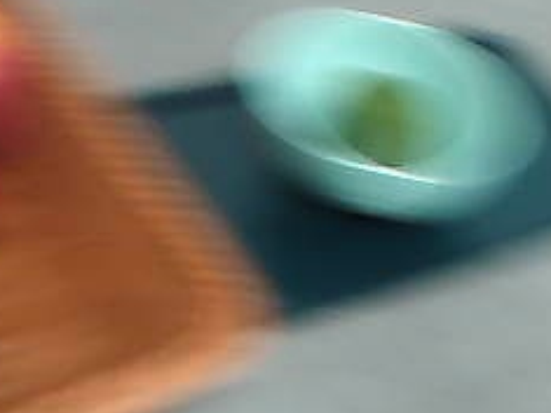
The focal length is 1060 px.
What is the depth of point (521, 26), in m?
0.678
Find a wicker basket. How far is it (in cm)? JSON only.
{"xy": [109, 299], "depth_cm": 46.8}
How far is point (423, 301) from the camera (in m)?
0.517
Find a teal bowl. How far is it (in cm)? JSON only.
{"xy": [301, 62], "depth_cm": 53.4}
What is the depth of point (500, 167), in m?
0.585
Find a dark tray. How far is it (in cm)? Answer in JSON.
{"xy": [322, 256], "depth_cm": 51.7}
